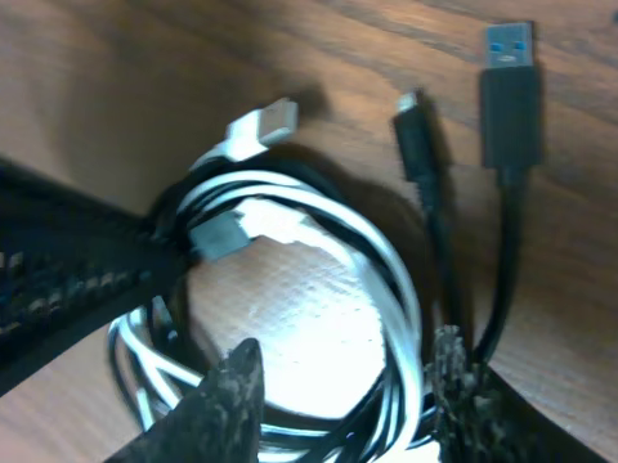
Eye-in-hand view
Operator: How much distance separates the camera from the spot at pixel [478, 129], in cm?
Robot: It's 12.1 cm away.
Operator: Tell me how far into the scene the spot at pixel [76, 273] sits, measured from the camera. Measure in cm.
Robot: It's 12.6 cm away.
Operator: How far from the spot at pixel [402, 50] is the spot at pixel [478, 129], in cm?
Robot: Estimated: 3.5 cm.
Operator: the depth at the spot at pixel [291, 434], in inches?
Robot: It's about 5.7 in away.
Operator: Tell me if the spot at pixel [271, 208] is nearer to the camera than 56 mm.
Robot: no
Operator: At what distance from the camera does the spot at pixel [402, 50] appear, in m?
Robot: 0.130 m or so.
